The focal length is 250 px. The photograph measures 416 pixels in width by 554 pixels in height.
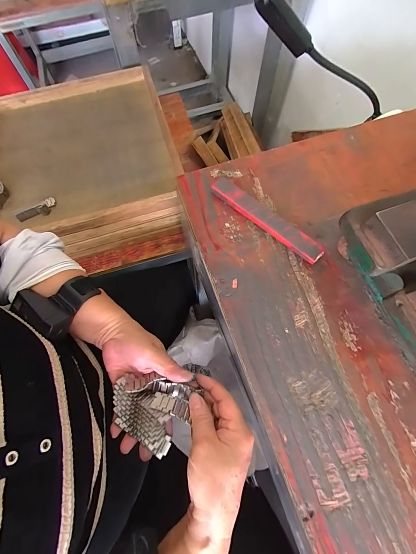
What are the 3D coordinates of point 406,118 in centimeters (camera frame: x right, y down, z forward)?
(28.3, -22.9, 36.8)

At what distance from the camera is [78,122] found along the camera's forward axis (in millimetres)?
543

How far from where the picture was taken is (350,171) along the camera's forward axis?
1.098 ft

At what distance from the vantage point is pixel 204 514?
0.699 feet

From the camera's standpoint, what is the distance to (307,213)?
1.022 ft

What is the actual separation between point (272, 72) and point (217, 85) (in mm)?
570

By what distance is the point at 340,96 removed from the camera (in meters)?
0.669

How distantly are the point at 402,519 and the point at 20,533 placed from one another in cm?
28.8

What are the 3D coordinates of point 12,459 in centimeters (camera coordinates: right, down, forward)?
(-14.4, 13.3, 17.7)

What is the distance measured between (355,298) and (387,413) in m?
0.108

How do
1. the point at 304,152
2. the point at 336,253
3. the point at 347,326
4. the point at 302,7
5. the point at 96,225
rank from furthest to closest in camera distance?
the point at 302,7
the point at 96,225
the point at 304,152
the point at 336,253
the point at 347,326

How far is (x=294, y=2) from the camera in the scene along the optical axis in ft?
2.036

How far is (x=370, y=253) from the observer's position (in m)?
0.202

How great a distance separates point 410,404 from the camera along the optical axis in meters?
0.241

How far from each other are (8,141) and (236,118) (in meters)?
0.563

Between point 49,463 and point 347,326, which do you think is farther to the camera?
point 347,326

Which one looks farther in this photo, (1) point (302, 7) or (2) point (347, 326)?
(1) point (302, 7)

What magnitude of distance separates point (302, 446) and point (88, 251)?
485 mm

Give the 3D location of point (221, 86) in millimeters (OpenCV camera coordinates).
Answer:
(63, -953, 1225)

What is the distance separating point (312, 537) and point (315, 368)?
0.128 m

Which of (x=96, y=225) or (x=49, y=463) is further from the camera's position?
(x=96, y=225)

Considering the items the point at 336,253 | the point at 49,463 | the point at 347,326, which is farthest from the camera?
the point at 336,253

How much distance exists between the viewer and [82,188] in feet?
1.601
